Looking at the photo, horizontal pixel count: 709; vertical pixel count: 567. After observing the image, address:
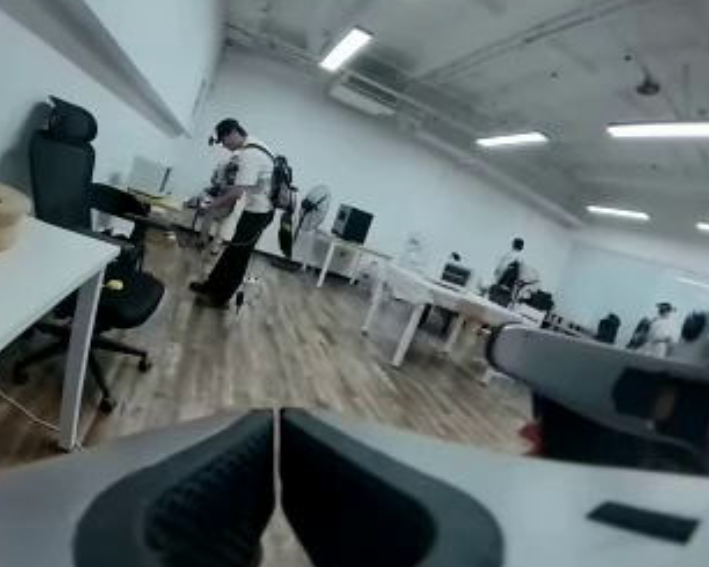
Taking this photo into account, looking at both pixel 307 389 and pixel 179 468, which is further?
pixel 307 389

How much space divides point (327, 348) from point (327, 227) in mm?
3103

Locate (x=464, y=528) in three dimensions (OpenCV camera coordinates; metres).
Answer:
(0.021, 0.043, 0.057)

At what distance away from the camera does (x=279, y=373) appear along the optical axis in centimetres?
224.0

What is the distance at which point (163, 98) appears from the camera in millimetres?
2292

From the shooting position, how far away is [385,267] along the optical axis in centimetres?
375.3

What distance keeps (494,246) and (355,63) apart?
4100 mm

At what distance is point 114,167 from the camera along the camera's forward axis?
213.6 centimetres

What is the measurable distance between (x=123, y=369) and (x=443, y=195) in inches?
226.35

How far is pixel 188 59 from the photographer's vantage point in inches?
103.46

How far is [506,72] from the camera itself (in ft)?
13.003

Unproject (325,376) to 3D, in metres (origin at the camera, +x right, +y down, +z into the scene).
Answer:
(-0.193, 0.667, 2.505)

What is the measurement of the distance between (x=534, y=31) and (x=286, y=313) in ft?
12.505

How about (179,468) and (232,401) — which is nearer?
(179,468)

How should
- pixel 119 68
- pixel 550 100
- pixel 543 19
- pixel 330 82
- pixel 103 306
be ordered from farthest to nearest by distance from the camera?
pixel 330 82
pixel 550 100
pixel 543 19
pixel 119 68
pixel 103 306

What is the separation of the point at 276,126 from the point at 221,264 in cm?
324.1

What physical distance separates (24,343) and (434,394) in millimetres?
2853

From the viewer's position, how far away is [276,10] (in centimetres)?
350.8

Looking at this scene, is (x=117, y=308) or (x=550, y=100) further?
(x=550, y=100)

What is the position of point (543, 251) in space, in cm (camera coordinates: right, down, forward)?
(375.5, -55.9, 679.1)

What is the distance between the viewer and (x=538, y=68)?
3.604 meters

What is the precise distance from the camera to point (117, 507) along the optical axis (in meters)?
0.053

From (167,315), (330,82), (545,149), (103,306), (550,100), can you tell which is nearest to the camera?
(103,306)
